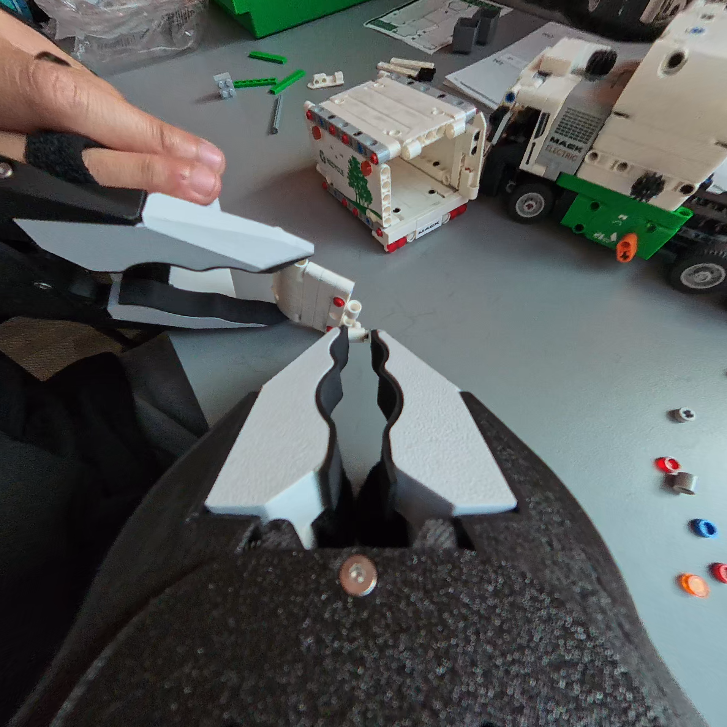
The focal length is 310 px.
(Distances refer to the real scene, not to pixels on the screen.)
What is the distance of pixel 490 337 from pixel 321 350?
0.400ft

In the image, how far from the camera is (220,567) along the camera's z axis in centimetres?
5.0

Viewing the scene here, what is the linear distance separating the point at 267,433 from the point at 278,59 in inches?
18.13

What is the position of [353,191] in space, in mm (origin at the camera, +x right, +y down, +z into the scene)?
(-7, -122, 217)

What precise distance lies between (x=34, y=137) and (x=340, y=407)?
160 millimetres

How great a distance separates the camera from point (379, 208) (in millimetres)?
200

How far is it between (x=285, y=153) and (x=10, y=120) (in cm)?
21.2

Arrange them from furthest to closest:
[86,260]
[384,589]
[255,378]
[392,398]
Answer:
1. [255,378]
2. [86,260]
3. [392,398]
4. [384,589]

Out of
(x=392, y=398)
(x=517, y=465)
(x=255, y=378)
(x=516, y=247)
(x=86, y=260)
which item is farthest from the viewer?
(x=516, y=247)

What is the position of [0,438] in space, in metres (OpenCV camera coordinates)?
(-0.244, 0.050, 0.206)

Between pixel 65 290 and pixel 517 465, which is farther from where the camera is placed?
pixel 65 290

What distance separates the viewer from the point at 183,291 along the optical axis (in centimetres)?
17.4

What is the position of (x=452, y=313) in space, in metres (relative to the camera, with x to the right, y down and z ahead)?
(0.058, -0.033, 0.199)

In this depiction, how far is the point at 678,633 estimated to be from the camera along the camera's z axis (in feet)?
0.417

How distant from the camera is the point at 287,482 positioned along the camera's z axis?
0.068m

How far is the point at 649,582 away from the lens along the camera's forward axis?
0.135 m

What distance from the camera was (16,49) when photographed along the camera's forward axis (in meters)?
0.116

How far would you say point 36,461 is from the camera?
0.218 meters

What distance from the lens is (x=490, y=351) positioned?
7.35 inches

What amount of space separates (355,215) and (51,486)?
0.972 feet

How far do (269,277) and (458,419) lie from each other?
7.18 inches

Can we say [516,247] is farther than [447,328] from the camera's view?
Yes

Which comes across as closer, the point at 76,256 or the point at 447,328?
the point at 76,256
